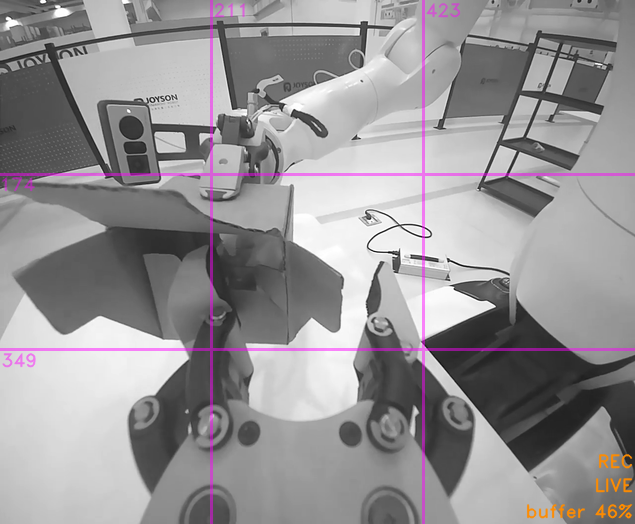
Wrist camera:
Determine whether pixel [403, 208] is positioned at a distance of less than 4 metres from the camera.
Yes.

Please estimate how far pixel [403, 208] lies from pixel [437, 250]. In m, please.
0.51 metres.

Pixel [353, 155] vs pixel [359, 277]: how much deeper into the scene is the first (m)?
2.24 metres.

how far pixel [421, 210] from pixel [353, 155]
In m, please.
1.28 metres.

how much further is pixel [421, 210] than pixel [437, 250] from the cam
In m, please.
0.33 metres.

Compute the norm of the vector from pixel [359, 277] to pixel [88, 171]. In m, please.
3.26 metres.

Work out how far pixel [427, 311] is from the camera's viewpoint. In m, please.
0.68 metres.

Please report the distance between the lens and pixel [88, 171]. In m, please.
2.39 metres.

